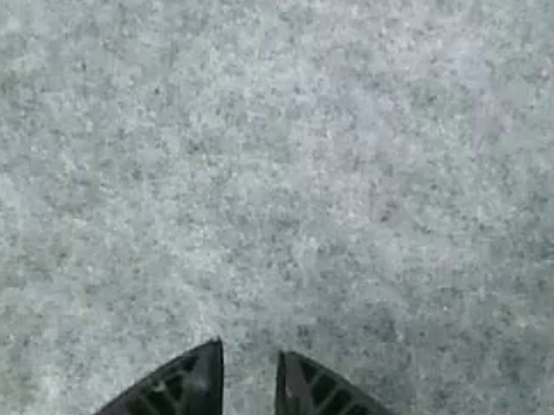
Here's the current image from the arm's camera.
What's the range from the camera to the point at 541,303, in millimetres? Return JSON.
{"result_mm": 144}
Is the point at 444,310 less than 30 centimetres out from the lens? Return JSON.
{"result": true}
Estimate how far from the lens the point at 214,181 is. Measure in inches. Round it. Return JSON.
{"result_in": 6}
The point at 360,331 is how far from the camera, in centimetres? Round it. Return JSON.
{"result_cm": 14}
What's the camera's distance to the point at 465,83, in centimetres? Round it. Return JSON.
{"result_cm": 15}
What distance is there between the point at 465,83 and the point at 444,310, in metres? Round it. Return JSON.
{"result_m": 0.04}
